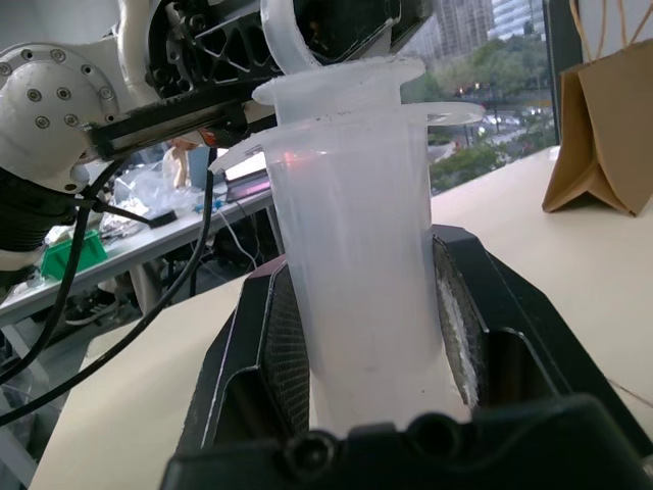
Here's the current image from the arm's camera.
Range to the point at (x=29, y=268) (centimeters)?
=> 25.5 cm
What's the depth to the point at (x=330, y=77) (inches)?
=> 3.0 in
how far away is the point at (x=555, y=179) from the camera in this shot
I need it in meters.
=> 0.463 m
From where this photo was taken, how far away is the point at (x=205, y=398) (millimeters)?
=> 61 mm
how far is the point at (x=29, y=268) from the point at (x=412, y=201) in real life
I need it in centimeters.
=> 27.0 cm
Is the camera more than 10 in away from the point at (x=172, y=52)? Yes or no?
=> no
